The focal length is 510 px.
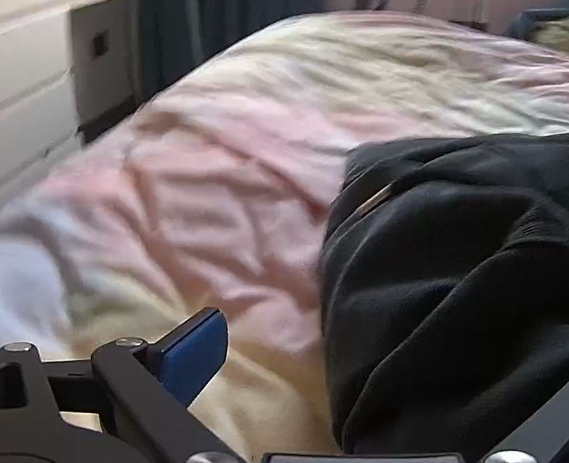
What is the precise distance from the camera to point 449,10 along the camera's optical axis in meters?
1.299

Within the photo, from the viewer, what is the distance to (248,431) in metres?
0.232

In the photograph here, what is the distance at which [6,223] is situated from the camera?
1.157 feet

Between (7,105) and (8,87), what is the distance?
0.136 ft

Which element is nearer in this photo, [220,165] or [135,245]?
[135,245]

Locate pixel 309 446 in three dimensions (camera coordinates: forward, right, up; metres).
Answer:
(0.226, 0.009, -0.101)

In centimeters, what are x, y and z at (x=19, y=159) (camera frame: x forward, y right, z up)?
(112.9, -65.9, 16.1)

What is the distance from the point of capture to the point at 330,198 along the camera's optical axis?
37.5 cm

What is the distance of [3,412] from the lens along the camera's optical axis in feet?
0.239

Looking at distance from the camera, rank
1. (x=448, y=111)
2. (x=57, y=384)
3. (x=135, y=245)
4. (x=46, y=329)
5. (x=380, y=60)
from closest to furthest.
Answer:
(x=57, y=384)
(x=46, y=329)
(x=135, y=245)
(x=448, y=111)
(x=380, y=60)

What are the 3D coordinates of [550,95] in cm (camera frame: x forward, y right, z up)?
(58.4, 34.3, 17.6)

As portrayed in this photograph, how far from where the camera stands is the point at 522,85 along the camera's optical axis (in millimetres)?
602

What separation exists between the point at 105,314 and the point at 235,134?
0.721 feet

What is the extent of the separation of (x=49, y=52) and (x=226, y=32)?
3.094 feet

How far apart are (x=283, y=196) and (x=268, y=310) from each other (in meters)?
0.109

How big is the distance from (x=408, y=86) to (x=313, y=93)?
0.119 m

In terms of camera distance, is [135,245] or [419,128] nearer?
[135,245]

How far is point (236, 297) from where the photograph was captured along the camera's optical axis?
30.1 cm

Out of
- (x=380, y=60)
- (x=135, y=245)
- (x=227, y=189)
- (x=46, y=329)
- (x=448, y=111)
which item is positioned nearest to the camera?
(x=46, y=329)

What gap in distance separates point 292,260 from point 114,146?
23.6 centimetres

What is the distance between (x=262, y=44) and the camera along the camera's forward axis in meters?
0.662

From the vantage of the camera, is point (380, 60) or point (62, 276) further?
point (380, 60)

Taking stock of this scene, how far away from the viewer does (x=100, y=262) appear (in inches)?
12.31
